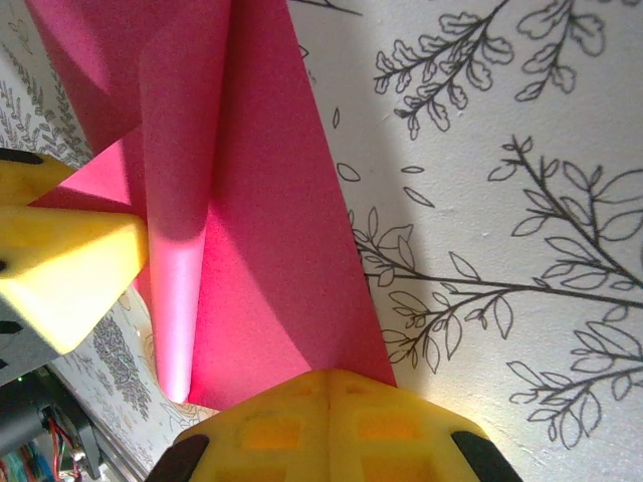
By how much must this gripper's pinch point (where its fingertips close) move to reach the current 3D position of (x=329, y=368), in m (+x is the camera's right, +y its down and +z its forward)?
(0.000, -0.006, -0.002)

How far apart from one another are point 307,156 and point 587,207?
0.05m

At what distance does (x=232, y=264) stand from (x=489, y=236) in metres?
0.06

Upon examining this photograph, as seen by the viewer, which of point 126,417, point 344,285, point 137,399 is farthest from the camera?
point 126,417

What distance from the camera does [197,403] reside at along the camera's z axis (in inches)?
5.66

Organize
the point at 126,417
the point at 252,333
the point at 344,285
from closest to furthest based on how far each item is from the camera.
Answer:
the point at 344,285 < the point at 252,333 < the point at 126,417

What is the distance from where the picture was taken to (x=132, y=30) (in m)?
0.10

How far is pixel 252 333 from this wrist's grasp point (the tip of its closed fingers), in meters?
0.03

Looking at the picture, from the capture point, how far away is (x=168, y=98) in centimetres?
7.7

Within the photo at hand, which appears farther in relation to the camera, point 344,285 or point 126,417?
point 126,417

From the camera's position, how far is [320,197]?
7.6cm

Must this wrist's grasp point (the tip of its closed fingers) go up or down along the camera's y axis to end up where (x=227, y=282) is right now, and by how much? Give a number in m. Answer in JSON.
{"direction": "up", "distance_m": 0.024}

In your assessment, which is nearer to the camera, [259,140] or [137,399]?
[259,140]

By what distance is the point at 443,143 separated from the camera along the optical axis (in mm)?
58

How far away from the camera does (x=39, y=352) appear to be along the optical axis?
105mm

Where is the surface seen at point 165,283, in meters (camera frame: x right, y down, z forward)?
(-0.042, 0.011, 0.104)

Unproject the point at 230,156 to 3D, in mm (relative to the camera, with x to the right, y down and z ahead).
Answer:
(-21, -19, 87)

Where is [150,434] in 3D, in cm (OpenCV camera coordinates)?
(-9.4, 10.4, 20.9)

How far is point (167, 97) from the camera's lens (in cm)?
7.7

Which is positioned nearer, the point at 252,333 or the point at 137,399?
the point at 252,333

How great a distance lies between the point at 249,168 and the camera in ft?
0.28

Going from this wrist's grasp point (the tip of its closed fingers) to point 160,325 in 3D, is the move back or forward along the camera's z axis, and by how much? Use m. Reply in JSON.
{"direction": "forward", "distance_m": 0.022}

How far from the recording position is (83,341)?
23.4cm

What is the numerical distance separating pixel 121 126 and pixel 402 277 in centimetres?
9.7

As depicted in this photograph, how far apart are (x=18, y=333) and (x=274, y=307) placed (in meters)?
0.07

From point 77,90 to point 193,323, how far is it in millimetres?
87

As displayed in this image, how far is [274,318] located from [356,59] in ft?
0.20
